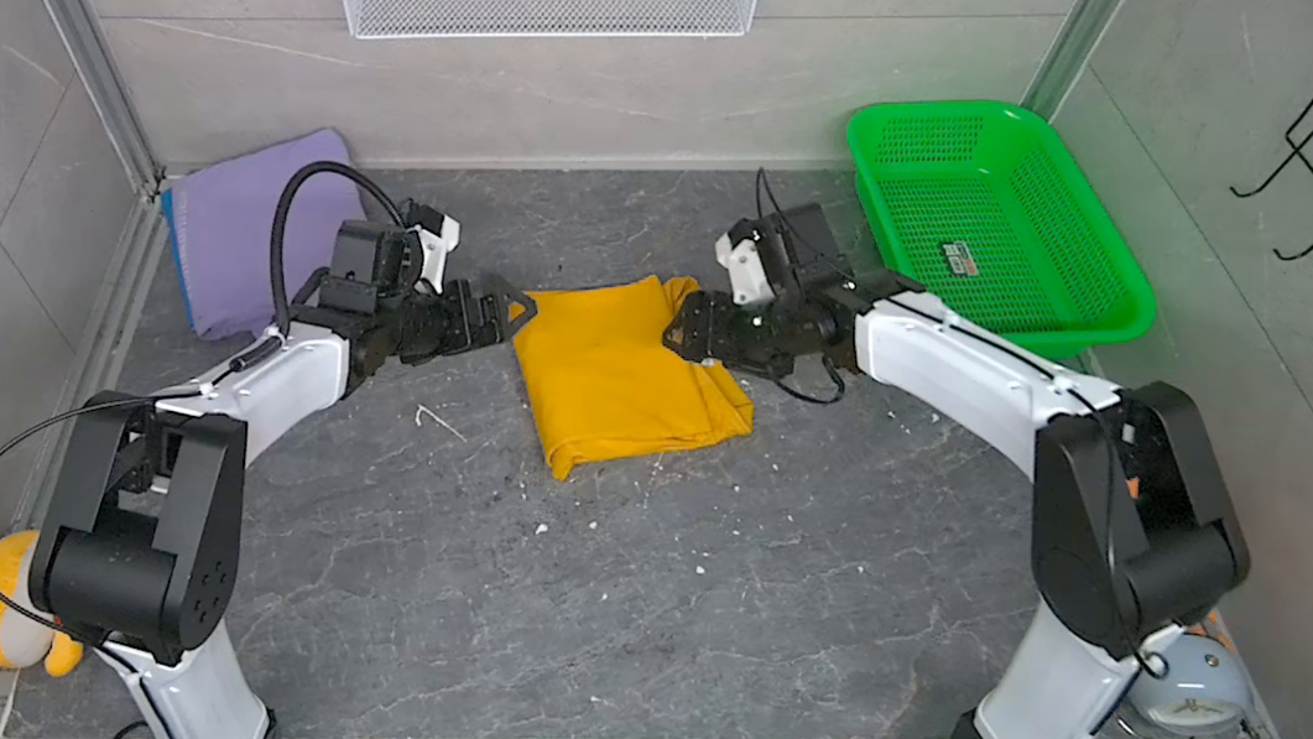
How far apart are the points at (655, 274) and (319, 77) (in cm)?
49.1
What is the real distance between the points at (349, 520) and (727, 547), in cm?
38.1
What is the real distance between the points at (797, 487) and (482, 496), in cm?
33.0
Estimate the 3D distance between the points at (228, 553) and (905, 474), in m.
0.72
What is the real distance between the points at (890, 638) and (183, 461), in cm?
68.3
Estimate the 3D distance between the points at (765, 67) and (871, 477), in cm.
51.1
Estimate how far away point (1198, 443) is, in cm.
50.0
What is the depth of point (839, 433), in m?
0.98
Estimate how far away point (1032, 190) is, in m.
1.16
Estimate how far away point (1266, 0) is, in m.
0.84
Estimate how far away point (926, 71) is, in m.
1.15
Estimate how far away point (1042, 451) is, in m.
0.50
